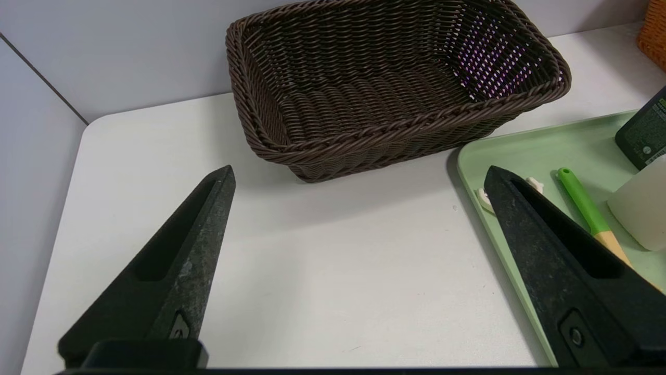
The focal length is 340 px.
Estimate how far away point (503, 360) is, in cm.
26.7
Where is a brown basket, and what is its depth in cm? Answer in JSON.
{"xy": [396, 89], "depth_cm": 42.4}
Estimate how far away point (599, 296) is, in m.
0.068
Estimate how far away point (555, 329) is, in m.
0.083
